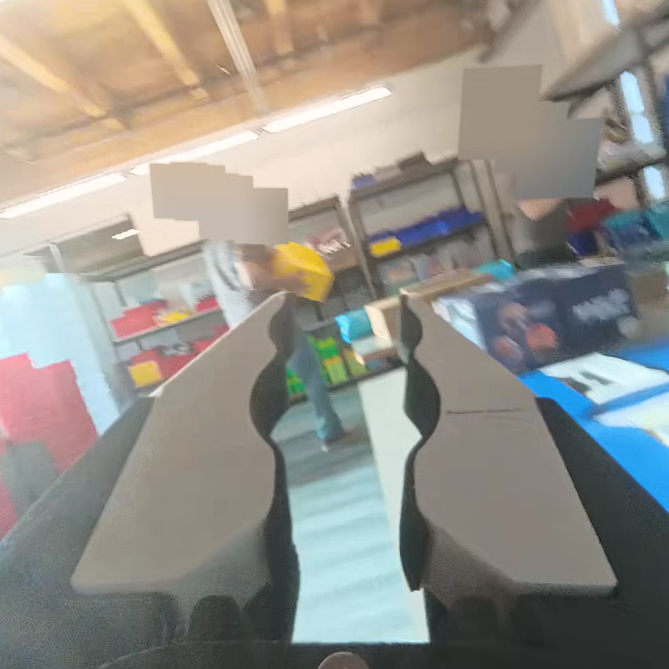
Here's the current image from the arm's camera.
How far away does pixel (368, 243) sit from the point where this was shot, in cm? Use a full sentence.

The estimated depth of pixel (368, 243) from the camera is 490.4 centimetres.

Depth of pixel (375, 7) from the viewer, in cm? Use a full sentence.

Relative to the camera, pixel (375, 7) sits at a depth of 434.6 centimetres.

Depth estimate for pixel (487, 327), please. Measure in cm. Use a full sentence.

The camera sees pixel (487, 327) at a depth of 101.3 centimetres.

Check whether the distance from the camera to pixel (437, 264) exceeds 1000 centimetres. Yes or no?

no

